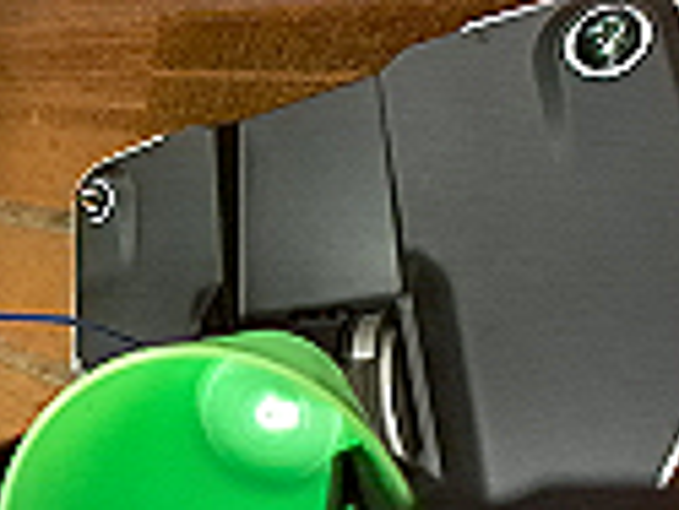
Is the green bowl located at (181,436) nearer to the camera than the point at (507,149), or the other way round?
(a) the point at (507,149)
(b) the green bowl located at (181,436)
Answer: b
